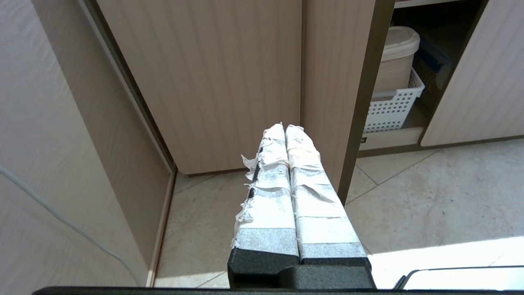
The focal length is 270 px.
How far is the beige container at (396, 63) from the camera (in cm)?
78.5
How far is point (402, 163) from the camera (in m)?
0.942
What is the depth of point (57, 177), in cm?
43.4
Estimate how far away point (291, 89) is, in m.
0.746
